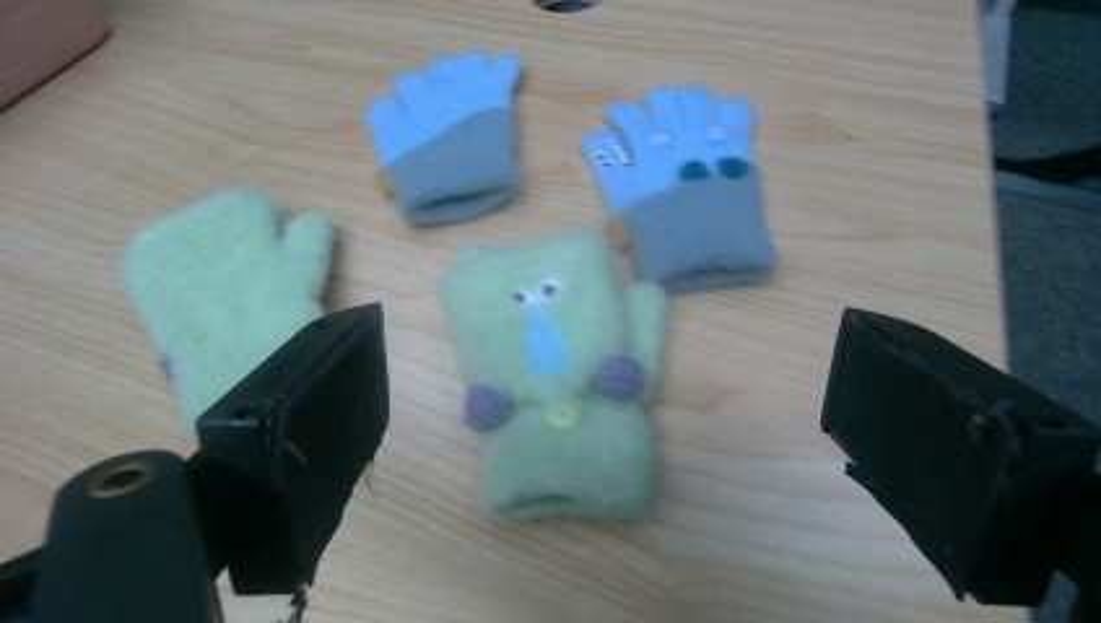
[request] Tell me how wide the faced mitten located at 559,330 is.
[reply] 7.0 cm.
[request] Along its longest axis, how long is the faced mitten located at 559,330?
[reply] 10.3 cm.
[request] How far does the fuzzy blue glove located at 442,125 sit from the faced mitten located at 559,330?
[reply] 14.6 cm.
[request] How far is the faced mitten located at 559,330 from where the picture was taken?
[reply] 20.1 cm.
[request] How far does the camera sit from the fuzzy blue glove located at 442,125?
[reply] 28.9 cm.
